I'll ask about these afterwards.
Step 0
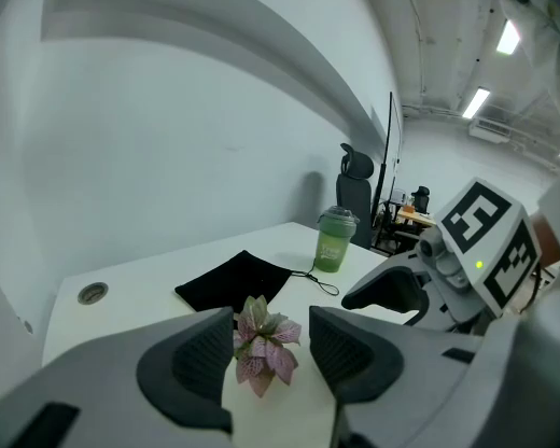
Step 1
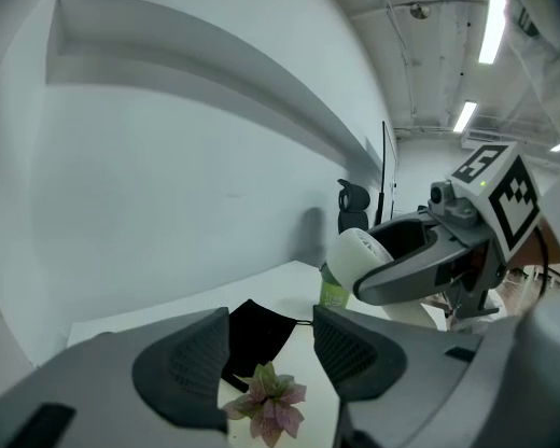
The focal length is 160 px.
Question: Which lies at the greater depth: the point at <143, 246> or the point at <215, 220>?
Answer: It would be the point at <215, 220>.

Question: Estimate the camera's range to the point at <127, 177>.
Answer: It's 0.302 m away.

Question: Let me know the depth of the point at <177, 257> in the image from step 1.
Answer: The point at <177, 257> in the image from step 1 sits about 0.427 m away.

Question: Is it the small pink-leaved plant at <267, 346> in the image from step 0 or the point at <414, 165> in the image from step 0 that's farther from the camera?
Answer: The point at <414, 165> in the image from step 0 sits farther back.

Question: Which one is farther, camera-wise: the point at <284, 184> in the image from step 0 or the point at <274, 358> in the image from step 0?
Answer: The point at <284, 184> in the image from step 0 is further away.

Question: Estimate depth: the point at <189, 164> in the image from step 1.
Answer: Its depth is about 0.420 m.

